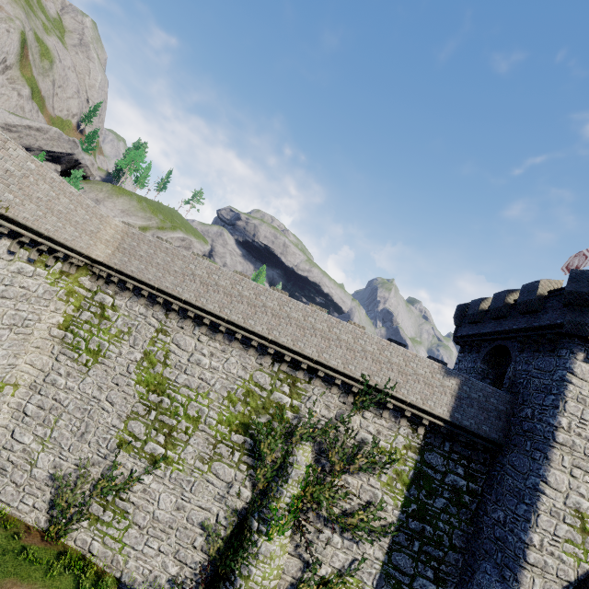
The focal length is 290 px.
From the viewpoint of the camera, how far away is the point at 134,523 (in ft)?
48.5

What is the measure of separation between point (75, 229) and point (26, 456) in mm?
12143

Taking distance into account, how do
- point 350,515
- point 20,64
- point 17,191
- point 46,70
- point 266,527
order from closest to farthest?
1. point 17,191
2. point 266,527
3. point 350,515
4. point 20,64
5. point 46,70

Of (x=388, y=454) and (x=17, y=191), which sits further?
(x=388, y=454)

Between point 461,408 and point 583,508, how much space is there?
5.48 metres

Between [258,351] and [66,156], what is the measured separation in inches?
2057

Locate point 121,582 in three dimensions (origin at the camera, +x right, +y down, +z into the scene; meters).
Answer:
(-8.36, 13.86, 14.20)

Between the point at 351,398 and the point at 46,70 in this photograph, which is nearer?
the point at 351,398

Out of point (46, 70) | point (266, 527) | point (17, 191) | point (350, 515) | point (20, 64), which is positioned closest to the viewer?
point (17, 191)

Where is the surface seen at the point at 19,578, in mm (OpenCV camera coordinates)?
(-11274, 11652, 12086)

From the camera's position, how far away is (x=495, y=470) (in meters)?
15.0

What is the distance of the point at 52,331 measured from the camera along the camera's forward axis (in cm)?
1655

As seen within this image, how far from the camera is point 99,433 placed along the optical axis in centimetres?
1563

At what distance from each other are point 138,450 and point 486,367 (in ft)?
71.4

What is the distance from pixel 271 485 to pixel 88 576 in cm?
900

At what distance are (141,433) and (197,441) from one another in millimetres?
3023

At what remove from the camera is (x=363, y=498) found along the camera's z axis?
49.5ft

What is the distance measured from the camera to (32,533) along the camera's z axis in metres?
14.3

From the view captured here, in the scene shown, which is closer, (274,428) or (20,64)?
(274,428)

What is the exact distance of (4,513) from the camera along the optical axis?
14.3 meters

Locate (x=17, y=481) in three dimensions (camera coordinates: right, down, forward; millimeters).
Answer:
(-14265, 9628, 15141)

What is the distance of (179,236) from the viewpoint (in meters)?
57.5

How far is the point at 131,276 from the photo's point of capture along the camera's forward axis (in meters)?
16.9
